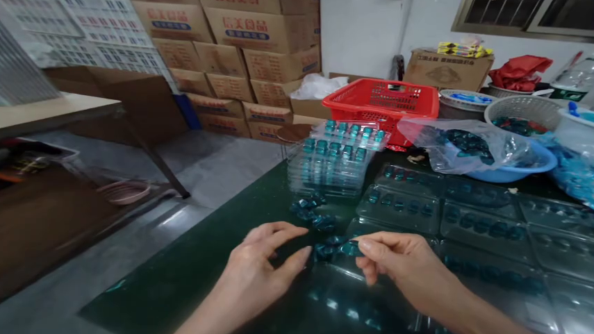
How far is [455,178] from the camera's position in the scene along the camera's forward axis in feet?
1.527

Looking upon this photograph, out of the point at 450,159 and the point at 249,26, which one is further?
the point at 249,26

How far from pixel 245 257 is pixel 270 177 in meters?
0.317

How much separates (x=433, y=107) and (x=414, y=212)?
403 mm

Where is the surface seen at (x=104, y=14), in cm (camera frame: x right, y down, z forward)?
(-126.3, -141.3, 181.8)

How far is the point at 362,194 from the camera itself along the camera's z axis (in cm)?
45.4

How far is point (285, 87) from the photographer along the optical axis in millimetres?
1503

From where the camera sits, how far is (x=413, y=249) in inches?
8.23

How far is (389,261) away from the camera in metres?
0.209

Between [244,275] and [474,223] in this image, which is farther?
[474,223]

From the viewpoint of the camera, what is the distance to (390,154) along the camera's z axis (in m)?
0.577

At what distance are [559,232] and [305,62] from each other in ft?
5.386

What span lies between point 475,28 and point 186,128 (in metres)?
2.528

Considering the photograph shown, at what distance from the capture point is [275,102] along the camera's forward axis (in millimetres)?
1684

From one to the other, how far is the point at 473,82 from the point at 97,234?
2142 millimetres

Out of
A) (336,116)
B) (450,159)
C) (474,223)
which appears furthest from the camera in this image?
(336,116)

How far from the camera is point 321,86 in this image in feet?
4.655

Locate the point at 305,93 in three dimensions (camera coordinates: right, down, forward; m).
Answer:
(0.053, -0.625, 1.378)

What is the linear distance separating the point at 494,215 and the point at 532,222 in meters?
0.071

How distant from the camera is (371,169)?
53.1 centimetres

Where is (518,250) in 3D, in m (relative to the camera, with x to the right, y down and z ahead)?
(0.363, 0.192, 0.297)

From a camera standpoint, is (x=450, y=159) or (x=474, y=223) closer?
(x=474, y=223)

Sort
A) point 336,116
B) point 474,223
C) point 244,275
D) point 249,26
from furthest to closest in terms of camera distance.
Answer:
point 249,26, point 336,116, point 474,223, point 244,275
